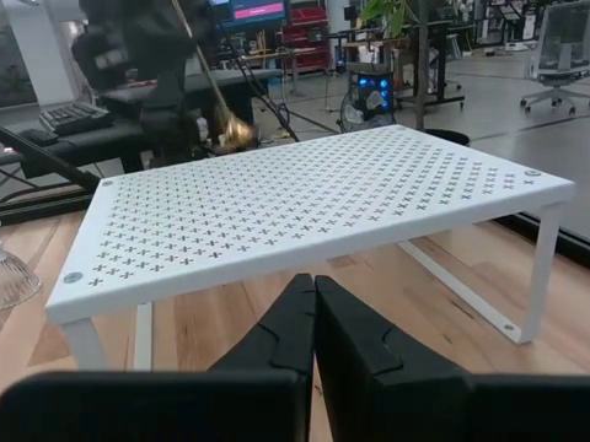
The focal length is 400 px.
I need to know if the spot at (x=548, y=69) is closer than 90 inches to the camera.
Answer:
no
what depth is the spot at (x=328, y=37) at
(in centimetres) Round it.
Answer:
That's 376 centimetres.
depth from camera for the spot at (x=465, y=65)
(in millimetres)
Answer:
4200 millimetres from the camera.
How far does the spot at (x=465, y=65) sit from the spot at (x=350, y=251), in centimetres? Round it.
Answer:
Just about 462 centimetres.
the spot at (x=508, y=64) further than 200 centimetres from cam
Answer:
yes
